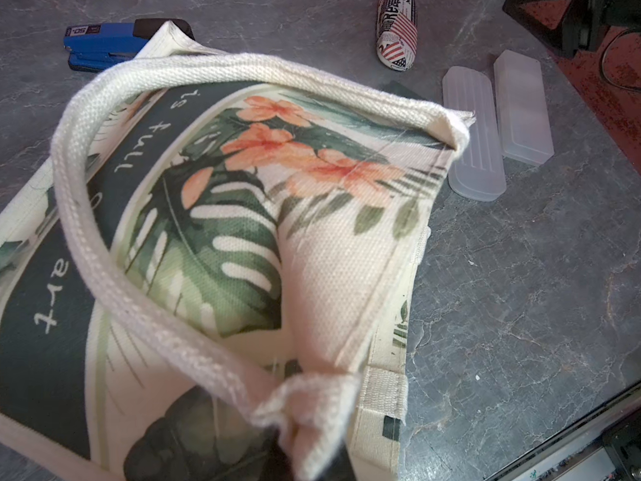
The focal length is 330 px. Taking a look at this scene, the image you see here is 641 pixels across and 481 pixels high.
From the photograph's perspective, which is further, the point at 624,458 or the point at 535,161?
the point at 535,161

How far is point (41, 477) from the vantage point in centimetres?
24.7

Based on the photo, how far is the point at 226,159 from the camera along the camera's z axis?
12.7 cm

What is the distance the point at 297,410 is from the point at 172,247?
0.224ft

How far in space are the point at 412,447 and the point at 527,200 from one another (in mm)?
355

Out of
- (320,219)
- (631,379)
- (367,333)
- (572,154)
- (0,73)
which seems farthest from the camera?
(572,154)

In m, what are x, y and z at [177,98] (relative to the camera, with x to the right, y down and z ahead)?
(-0.073, -0.068, 0.162)

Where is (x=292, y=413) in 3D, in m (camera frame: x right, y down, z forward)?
(-0.006, 0.035, 0.071)

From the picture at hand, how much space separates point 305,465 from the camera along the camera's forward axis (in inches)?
2.72

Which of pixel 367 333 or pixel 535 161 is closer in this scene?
pixel 367 333

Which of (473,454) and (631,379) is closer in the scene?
(473,454)

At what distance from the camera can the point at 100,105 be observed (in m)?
0.16

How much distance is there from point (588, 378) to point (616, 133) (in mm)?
488

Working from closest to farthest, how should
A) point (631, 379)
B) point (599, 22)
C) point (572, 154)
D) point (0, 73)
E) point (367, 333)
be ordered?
point (367, 333), point (599, 22), point (0, 73), point (631, 379), point (572, 154)

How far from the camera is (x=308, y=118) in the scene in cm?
14.2

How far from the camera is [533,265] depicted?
0.44 meters

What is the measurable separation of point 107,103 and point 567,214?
0.57m

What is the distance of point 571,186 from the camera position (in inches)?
20.30

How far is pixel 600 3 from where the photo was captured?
26.7 cm

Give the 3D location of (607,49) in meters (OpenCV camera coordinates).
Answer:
(0.524, -0.329, 0.622)

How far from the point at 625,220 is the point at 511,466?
0.40m

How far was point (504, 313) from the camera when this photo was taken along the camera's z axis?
1.324 feet

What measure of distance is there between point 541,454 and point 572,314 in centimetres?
16.5
